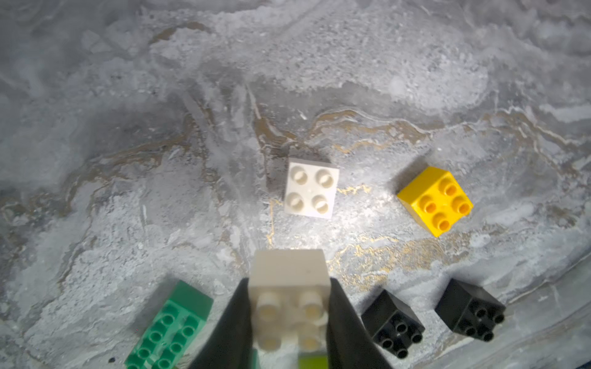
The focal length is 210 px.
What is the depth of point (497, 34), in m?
0.13
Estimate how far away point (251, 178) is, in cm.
14.5
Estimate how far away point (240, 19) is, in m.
0.12
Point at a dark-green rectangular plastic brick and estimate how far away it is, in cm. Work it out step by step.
Position in the image: (179, 320)
Edge pixels: (152, 322), (188, 346)
Span in pixels = sqrt((188 - 152)^2 + (346 - 322)^2) = 43 px
Real span: about 3.0 cm
Depth = focal length * real span / span in pixels = 210 * 3.0 / 43 = 14.7 cm
